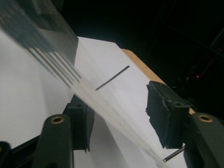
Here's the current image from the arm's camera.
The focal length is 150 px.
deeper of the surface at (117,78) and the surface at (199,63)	the surface at (199,63)
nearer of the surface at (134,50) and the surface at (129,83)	the surface at (129,83)
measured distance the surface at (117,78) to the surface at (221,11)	1.33 m
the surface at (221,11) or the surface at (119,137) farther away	the surface at (221,11)
